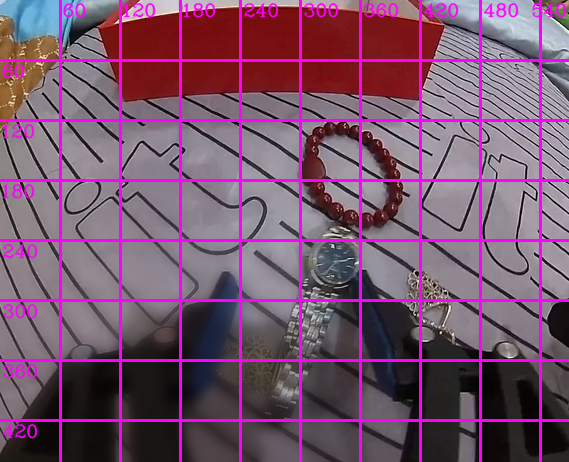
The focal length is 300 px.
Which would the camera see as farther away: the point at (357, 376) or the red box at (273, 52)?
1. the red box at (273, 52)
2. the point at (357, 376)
1

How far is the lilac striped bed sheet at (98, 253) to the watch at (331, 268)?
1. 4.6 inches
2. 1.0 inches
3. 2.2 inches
1

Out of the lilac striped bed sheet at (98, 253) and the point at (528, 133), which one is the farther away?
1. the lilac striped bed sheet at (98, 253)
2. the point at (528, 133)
2

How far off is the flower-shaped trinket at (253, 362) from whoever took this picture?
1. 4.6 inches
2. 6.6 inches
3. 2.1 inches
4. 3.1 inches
1

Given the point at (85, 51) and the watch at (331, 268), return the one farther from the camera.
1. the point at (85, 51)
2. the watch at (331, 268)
1

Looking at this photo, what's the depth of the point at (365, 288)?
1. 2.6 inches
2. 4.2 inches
2

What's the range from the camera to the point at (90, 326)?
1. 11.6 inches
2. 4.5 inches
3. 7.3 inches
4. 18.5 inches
2

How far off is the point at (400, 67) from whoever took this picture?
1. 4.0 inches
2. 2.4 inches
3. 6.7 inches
3

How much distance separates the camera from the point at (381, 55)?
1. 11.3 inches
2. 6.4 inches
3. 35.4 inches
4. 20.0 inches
2

